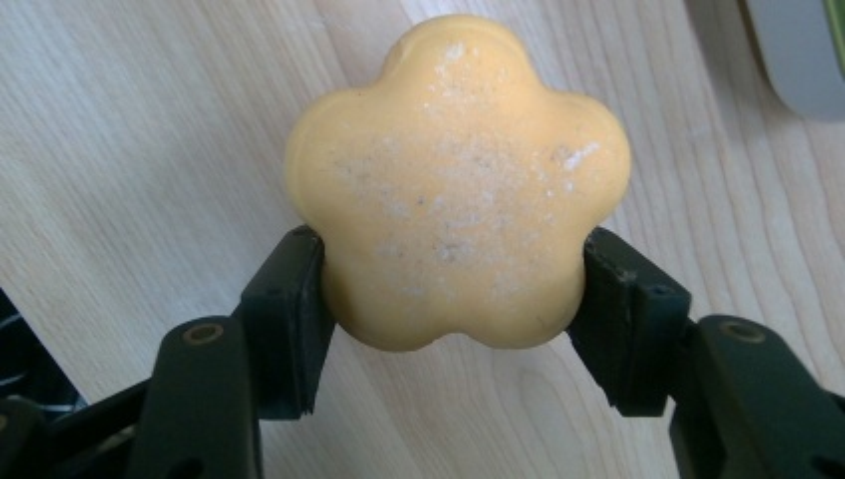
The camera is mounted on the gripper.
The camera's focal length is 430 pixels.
(1) To grasp the flower-shaped yellow soap, what opening width is needed? Report lengths in inches.
Solution: 2.1 inches
(2) Checking: how far is the flower-shaped yellow soap from my camera right now? Report lengths in inches.
Solution: 2.6 inches
